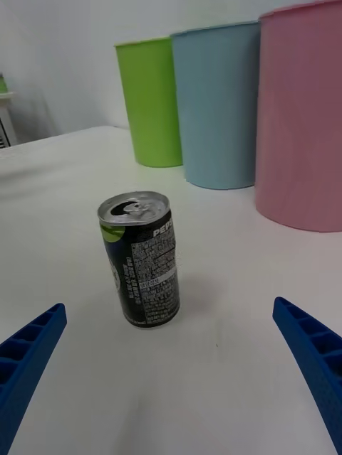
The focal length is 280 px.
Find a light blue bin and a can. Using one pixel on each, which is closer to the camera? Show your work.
Light blue bin: pixel (217, 81), depth ≈ 37.0 cm
Can: pixel (139, 240), depth ≈ 18.9 cm
Compare the depths: 18.9 < 37.0
Closer to the camera: can
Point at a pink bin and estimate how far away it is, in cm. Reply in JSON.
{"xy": [299, 141], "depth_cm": 29.2}
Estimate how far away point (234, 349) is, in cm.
21.1
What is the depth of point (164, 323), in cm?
23.7
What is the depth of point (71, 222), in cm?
41.2
